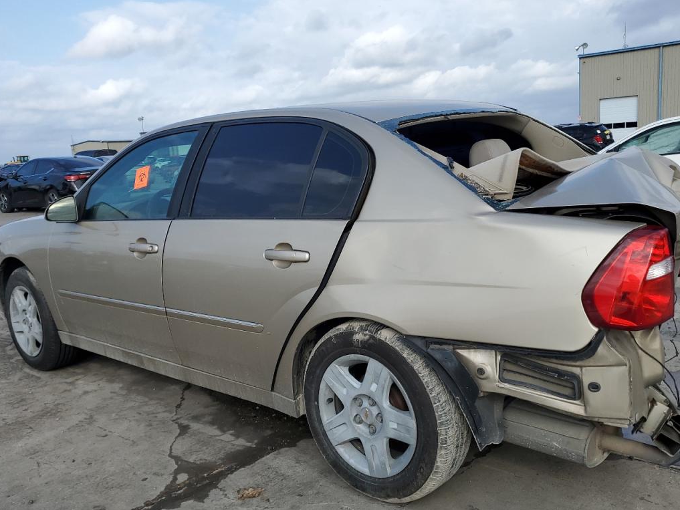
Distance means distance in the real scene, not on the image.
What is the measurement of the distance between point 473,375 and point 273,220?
3.82ft

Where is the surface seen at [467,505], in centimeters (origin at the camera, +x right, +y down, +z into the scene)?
(52, 103, 271)

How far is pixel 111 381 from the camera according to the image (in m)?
4.48

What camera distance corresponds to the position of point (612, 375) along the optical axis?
2.17 meters

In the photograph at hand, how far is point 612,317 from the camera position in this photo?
2147mm

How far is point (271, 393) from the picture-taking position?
123 inches

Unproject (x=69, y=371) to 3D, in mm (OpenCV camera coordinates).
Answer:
(-1893, 817, 4733)

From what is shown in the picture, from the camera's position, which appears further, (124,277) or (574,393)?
(124,277)

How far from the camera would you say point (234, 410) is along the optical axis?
385cm

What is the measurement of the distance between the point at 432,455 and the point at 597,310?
2.73ft

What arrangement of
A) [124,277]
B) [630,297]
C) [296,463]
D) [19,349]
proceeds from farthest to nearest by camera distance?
[19,349] → [124,277] → [296,463] → [630,297]

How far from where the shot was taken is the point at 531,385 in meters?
2.31

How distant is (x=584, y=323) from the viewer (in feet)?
7.09

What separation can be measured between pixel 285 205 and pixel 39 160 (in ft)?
61.7

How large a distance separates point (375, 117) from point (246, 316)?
42.2 inches

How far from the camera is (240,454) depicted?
329cm

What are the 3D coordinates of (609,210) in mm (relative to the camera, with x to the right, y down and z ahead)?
(954, -156, 2352)

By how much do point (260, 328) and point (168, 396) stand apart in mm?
1445

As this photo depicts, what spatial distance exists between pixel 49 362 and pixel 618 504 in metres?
3.72

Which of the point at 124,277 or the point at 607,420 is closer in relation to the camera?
the point at 607,420

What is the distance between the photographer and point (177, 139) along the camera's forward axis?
3733 millimetres

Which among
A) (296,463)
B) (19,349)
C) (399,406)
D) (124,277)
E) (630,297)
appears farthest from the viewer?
(19,349)

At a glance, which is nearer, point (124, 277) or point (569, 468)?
point (569, 468)
